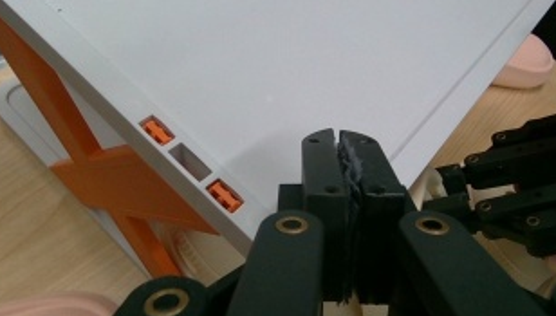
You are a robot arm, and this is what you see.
Q1. Locate the orange cross-brace with one point.
A1. x=100, y=174

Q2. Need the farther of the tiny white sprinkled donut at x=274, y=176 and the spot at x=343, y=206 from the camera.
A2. Not in this picture

